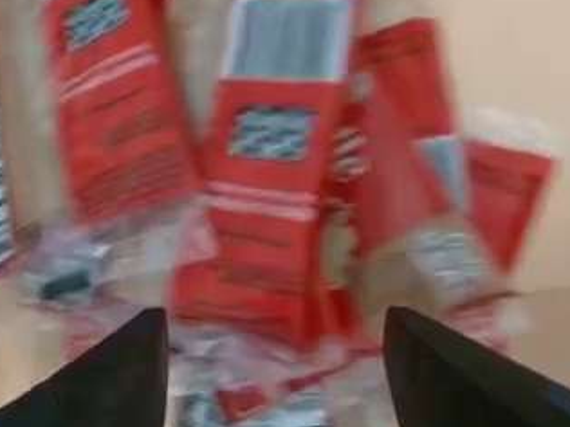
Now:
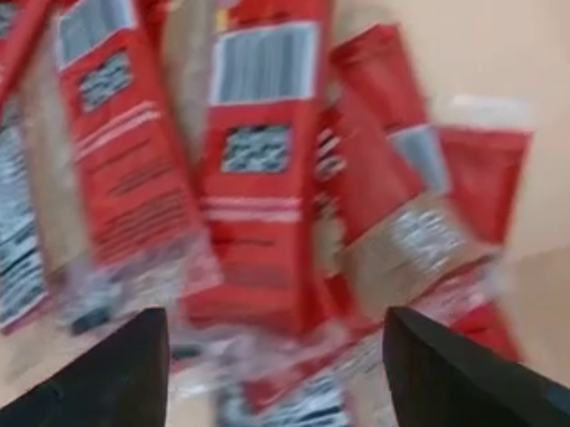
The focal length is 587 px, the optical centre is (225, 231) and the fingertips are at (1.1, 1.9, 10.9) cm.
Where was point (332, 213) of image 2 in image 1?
[346, 219]
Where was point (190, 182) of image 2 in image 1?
[190, 150]
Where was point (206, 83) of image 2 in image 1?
[219, 49]
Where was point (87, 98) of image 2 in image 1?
[72, 35]
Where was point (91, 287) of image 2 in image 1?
[66, 248]
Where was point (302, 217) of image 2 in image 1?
[313, 216]
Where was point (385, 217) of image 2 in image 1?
[402, 232]
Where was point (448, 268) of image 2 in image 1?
[463, 299]
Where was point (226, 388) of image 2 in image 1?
[200, 391]
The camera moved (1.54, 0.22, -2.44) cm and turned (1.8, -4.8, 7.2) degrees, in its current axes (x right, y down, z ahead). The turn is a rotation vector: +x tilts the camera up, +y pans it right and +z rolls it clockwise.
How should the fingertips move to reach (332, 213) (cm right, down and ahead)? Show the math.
In image 1: (346, 219)
Lens distortion: small
Corrected for the turn = (346, 219) rotated by (-1.8, 4.8, -7.2) degrees = (397, 219)
Shift in x = 397 - 332 = 65 px
Pixels from centre = 397 - 225 = 172 px
Depth = (focal length * move right - pixels from centre * move ahead) / shift = (587 * 1.54 - 172 * (-2.44)) / 65 = (903.98 - (-419.68)) / 65 = 1323.66 / 65 = 20.4 cm
Right of the camera = (x - centre x) * depth / focal length = (332 - 225) * 20.4 / 587 = 3.7 cm
Down from the camera = (y - centre y) * depth / focal length = (213 - 231) * 20.4 / 587 = -0.6 cm
From the fingertips = (right, down, depth) - fingertips = (3.7, -0.6, 20.4) - (1.1, 1.9, 10.9) = (2.6, -2.5, 9.5) cm
Between the fingers? no
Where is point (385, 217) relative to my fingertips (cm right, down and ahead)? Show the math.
In image 1: (402, 232)
Lens distortion: small
Corrected for the turn = (402, 232) rotated by (-1.8, 4.8, -7.2) degrees = (457, 225)
Shift in x = 457 - 385 = 72 px
Pixels from centre = 457 - 225 = 232 px
Depth = (focal length * move right - pixels from centre * move ahead) / shift = (587 * 1.54 - 232 * (-2.44)) / 72 = (903.98 - (-566.08)) / 72 = 1470.06 / 72 = 20.4 cm
Right of the camera = (x - centre x) * depth / focal length = (385 - 225) * 20.4 / 587 = 5.6 cm
Down from the camera = (y - centre y) * depth / focal length = (217 - 231) * 20.4 / 587 = -0.5 cm
From the fingertips = (right, down, depth) - fingertips = (5.6, -0.5, 20.4) - (1.1, 1.9, 10.9) = (4.5, -2.4, 9.5) cm
Between the fingers? no
